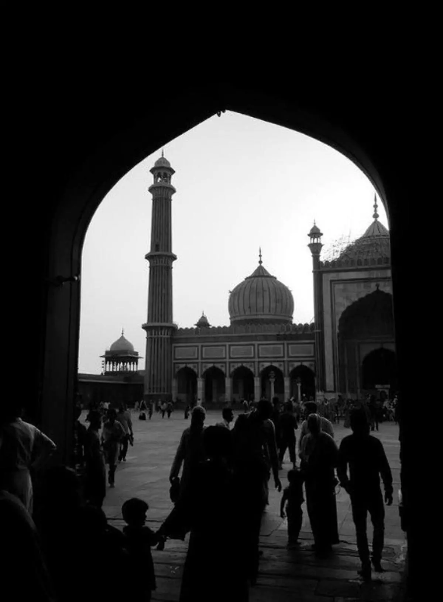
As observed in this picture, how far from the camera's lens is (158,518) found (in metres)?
5.69

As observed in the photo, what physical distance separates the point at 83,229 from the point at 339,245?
27.2 meters

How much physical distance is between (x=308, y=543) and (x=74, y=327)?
116 inches

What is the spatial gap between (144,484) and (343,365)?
22483 mm

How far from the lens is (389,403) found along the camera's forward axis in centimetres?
2466

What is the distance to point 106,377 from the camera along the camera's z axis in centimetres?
3850

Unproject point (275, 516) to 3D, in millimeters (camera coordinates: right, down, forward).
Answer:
(591, 2366, 5910)

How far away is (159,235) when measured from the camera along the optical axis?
34.1 meters

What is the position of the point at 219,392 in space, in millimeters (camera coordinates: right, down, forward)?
(-113, 6222, 36531)

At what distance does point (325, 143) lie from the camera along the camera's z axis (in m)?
5.13

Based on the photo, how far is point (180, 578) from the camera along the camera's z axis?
3.91 m

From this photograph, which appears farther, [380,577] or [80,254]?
[80,254]

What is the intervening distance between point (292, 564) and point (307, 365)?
95.9ft

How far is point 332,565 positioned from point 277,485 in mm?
891

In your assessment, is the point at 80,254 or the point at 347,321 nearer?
the point at 80,254

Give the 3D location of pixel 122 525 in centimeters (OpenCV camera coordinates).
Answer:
(-98, 221, 531)

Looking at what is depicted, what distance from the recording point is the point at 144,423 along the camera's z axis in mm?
22578

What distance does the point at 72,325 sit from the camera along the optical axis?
5.17m

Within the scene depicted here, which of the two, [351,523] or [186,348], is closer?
[351,523]

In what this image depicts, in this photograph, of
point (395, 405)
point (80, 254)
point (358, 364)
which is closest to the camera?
point (80, 254)

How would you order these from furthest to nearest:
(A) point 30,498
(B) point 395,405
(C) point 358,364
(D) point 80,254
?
(C) point 358,364 > (B) point 395,405 > (D) point 80,254 > (A) point 30,498

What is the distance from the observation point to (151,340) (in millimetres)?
34000

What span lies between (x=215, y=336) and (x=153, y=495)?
27861 millimetres
